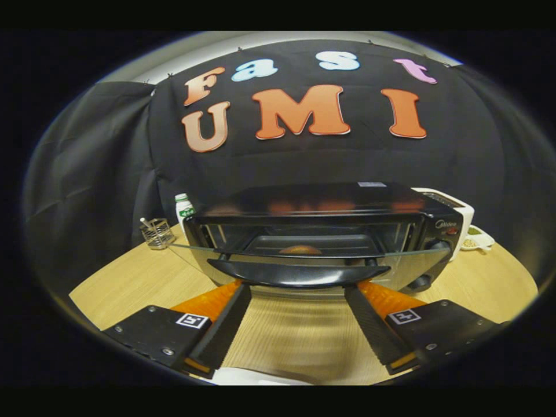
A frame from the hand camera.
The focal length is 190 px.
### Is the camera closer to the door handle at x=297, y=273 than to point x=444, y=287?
yes

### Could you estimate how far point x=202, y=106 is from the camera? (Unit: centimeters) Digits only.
78.4

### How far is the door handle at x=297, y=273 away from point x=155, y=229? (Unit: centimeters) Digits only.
62.9

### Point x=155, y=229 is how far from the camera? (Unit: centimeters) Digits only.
56.3

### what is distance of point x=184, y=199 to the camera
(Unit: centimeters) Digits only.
56.4

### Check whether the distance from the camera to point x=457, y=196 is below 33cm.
no

